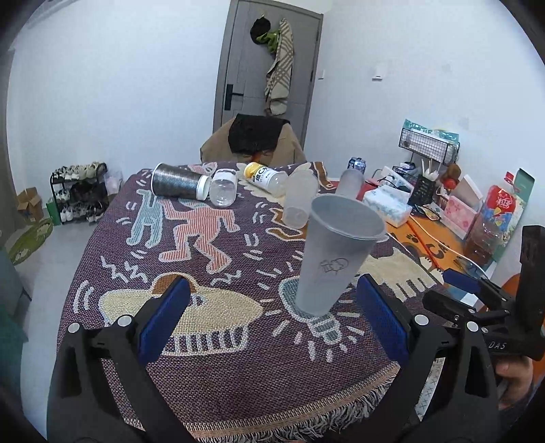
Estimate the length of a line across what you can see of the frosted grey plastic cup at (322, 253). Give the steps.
Actual span ≈ 12.9 cm
Endpoints: (297, 288), (360, 201)
Span in pixels = sqrt((360 - 297)^2 + (288 - 201)^2) = 107 px
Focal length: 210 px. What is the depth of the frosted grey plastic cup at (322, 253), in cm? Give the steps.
Distance = focal length * actual span / span in pixels = 210 * 12.9 / 107 = 25.3 cm
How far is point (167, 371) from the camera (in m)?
0.162
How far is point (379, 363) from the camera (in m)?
0.196
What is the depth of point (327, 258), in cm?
19.8
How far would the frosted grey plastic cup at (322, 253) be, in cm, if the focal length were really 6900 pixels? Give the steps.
Distance = focal length * actual span / span in pixels = 6900 * 12.9 / 107 = 831.9 cm
